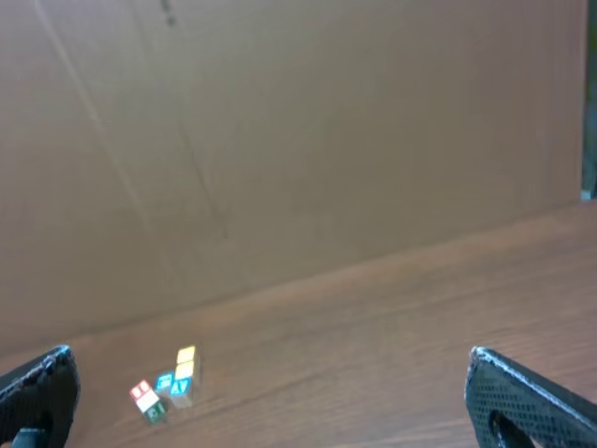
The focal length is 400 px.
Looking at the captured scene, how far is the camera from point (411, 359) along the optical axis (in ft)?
1.905

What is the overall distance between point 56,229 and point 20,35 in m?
0.350

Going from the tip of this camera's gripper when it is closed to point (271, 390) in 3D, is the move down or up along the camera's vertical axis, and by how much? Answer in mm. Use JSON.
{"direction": "down", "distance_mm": 214}

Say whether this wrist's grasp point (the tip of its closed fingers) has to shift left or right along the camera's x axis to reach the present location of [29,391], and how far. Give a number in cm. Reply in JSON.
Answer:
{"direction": "left", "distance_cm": 4.4}

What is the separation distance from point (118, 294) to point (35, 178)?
11.23 inches

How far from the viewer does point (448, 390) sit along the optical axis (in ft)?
1.719

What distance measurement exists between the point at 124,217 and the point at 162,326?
243 millimetres

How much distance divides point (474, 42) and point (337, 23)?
21.7 centimetres

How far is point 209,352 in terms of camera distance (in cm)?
71.1

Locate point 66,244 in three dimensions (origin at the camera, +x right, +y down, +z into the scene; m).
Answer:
(-0.465, 0.041, 0.775)

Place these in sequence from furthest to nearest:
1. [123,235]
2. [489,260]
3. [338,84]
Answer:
1. [123,235]
2. [489,260]
3. [338,84]

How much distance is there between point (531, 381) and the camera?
7.7cm

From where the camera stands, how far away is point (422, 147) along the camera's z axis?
718 mm

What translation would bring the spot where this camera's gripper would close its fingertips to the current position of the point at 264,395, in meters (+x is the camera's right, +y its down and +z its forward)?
(-0.044, 0.220, 0.502)

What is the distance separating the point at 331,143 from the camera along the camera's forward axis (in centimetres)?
70.5

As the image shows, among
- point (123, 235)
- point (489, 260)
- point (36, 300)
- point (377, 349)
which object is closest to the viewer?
point (377, 349)

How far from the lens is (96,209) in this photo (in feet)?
2.436

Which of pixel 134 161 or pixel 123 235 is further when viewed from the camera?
pixel 123 235

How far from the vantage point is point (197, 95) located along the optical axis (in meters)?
0.655

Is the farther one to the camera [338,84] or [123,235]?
[123,235]

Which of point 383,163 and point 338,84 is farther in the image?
point 383,163

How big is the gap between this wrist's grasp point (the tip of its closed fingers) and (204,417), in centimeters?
57.4

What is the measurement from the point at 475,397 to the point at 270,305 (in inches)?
27.64

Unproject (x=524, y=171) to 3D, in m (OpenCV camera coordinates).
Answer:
(0.403, -0.095, 0.749)

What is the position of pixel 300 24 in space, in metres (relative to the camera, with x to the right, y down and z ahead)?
(0.002, -0.305, 0.615)

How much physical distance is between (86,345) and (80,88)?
538 millimetres

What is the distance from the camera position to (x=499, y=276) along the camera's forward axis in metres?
0.673
